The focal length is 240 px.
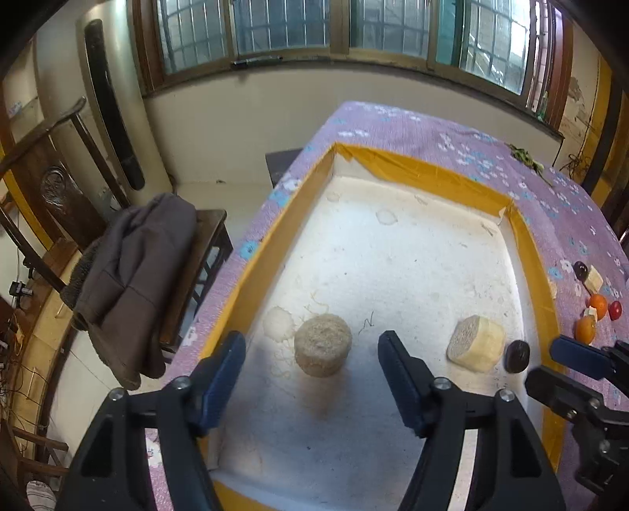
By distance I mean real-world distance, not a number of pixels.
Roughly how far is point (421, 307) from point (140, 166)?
174.3 centimetres

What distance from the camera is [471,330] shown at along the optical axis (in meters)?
0.125

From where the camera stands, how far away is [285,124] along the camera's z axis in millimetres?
1185

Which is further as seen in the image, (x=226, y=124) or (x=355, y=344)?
(x=226, y=124)

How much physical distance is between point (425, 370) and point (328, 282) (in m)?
0.105

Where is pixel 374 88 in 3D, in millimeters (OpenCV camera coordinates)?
(315, -903, 912)

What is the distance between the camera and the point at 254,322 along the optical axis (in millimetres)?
151

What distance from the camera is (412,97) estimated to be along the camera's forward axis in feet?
2.923

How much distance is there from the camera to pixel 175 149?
1.423 m

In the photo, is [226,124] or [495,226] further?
[226,124]

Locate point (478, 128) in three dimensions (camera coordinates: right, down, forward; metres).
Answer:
(0.882, -0.749, 0.871)

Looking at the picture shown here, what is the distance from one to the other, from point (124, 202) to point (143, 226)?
24.9 cm

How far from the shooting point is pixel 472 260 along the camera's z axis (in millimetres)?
194

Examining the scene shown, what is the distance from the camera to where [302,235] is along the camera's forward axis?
0.666 ft

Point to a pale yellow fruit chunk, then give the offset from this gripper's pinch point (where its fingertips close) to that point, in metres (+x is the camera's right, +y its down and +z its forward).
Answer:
(476, 349), offset (0.101, 0.013, -0.015)

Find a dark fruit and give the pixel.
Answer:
(517,355)

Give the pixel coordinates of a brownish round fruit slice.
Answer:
(323, 350)

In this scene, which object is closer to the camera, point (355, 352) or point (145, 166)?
point (355, 352)

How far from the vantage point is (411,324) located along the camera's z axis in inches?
6.16

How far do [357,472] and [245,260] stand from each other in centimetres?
17.6

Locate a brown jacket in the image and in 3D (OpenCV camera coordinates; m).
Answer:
[133, 287], at (-0.384, 0.035, 0.423)
